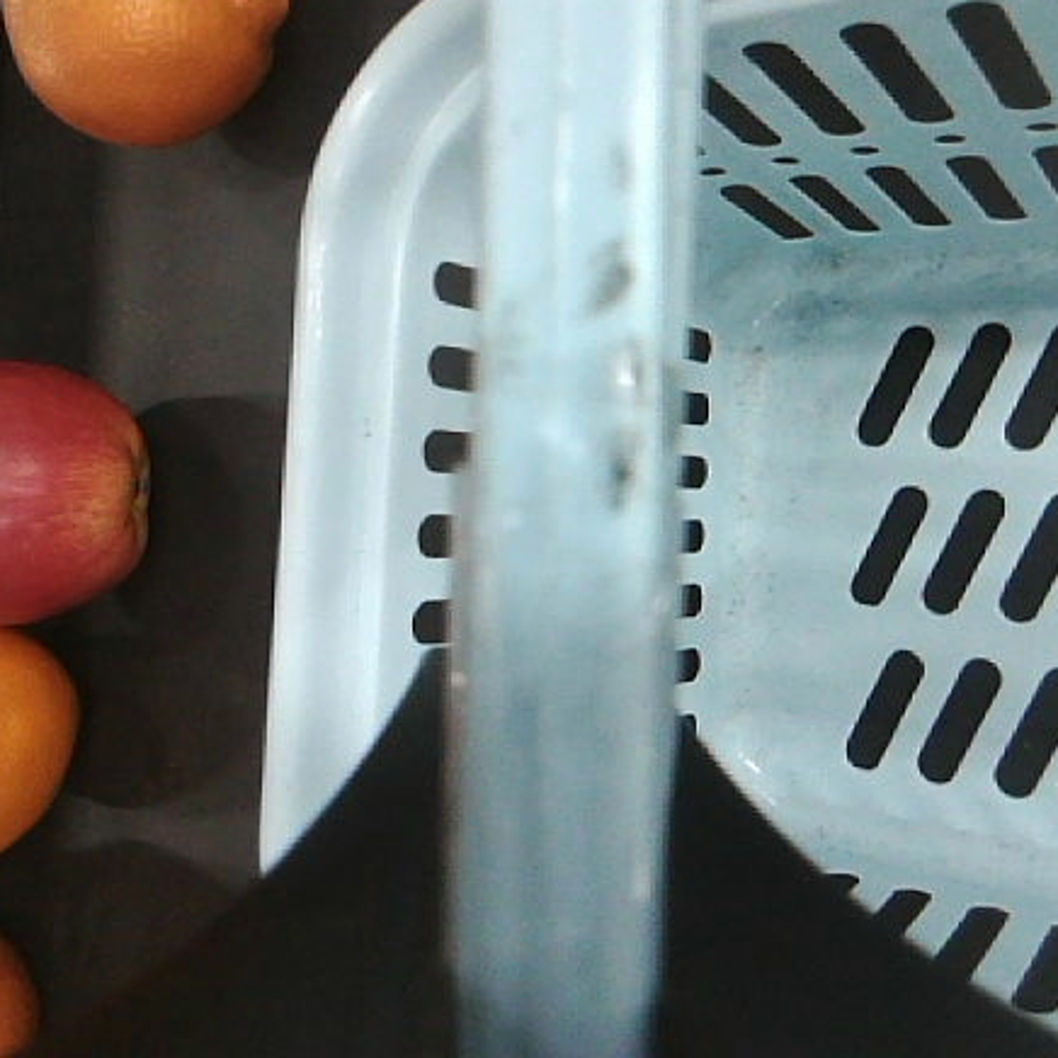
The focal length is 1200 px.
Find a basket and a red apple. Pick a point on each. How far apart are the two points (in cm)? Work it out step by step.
Basket: at (1008, 501), depth ≈ 28.5 cm
Red apple: at (6, 481), depth ≈ 38.9 cm
Offset across the image ≈ 28.0 cm
Depth offset = 38.9 − 28.5 = 10.4 cm
Total distance = √(offset across the image² + depth offset²) = √(28.0² + 10.4²) = 29.9 cm
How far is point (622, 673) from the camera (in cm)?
7.2
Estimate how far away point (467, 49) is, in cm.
20.3
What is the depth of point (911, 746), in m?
0.290
